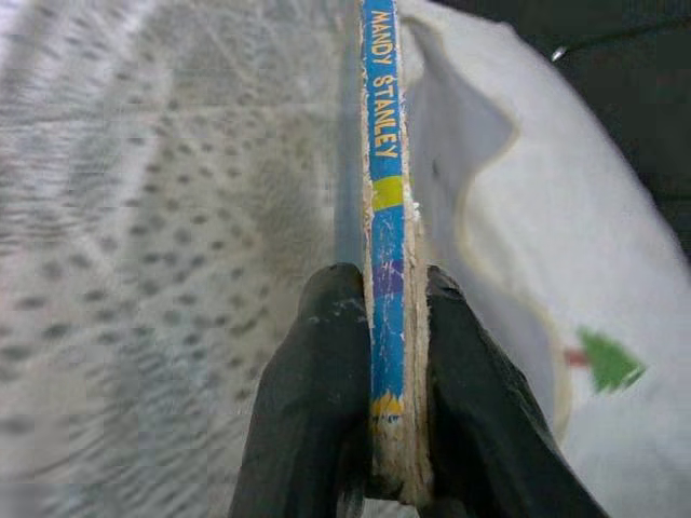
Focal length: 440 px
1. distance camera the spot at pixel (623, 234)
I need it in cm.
32.5 cm
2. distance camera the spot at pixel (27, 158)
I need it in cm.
19.8 cm
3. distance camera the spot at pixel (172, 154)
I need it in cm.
25.9 cm
